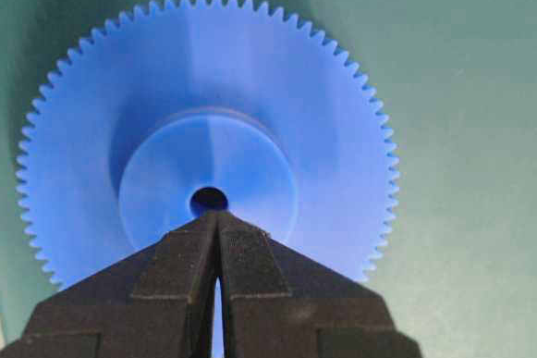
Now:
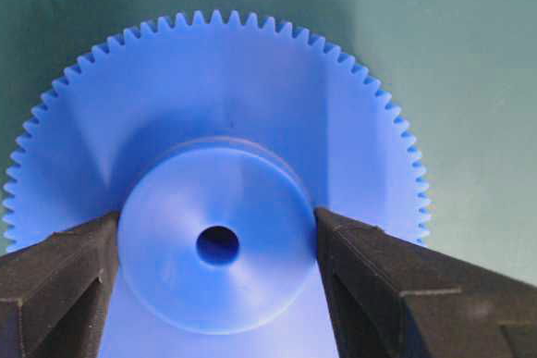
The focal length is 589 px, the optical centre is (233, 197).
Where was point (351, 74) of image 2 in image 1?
[322, 41]
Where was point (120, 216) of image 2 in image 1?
[122, 174]
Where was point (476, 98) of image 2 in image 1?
[437, 63]
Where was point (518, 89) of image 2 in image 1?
[474, 53]
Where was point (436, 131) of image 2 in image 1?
[403, 95]
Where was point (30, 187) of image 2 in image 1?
[41, 154]
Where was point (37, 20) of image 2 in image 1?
[44, 7]
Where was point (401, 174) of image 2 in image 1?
[372, 129]
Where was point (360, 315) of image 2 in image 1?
on the gripper
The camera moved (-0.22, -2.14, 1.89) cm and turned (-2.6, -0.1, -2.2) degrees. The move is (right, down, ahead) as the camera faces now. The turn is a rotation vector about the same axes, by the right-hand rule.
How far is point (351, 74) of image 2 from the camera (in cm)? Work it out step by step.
In image 1: (322, 41)
Lens distortion: small
With the camera's turn undone = (322, 41) rotated by (2.6, 0.1, 2.2) degrees = (331, 16)
Shift in y = 16 - 74 = -58 px
Pixels from centre = 16 - 197 = -181 px
Depth = (focal length · move down - pixels from centre · move ahead) / shift = (589 · (-2.14) - (-181) · 1.89) / (-58) = (-1260.46 - (-342.09)) / (-58) = -918.37 / (-58) = 15.8 cm
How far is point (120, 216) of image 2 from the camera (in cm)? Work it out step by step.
In image 1: (122, 174)
Lens distortion: small
With the camera's turn undone = (122, 174) rotated by (2.6, 0.1, 2.2) degrees = (124, 143)
Shift in y = 143 - 216 = -73 px
Pixels from centre = 143 - 197 = -54 px
Depth = (focal length · move down - pixels from centre · move ahead) / shift = (589 · (-2.14) - (-54) · 1.89) / (-73) = (-1260.46 - (-102.06)) / (-73) = -1158.4 / (-73) = 15.9 cm
